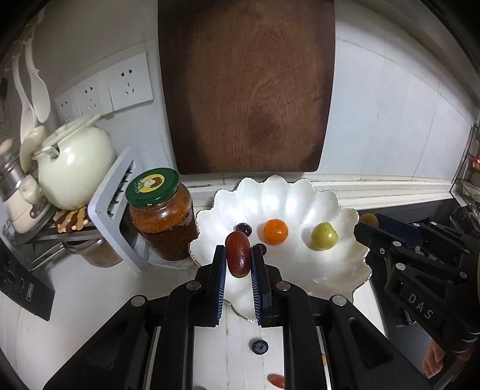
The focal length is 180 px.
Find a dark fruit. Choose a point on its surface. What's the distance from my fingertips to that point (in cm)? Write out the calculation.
Where the fingertips would meet: at (237, 251), depth ≈ 13.1 cm
Dark fruit: at (237, 244), depth ≈ 11.7 cm
Forward = object depth - fingertip depth = 11.7 - 13.1 = -1.4 cm
Right of the fingertips ≈ 0.0 cm
Down from the fingertips ≈ -0.8 cm
Straight-line distance = √(forward² + right² + down²) = √((-1.4)² + 0.0² + (-0.8)²) = 1.6 cm
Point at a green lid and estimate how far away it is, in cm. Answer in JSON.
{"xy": [152, 187], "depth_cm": 23.0}
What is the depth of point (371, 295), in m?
0.226
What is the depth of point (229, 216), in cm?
33.5
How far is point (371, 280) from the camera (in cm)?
24.6
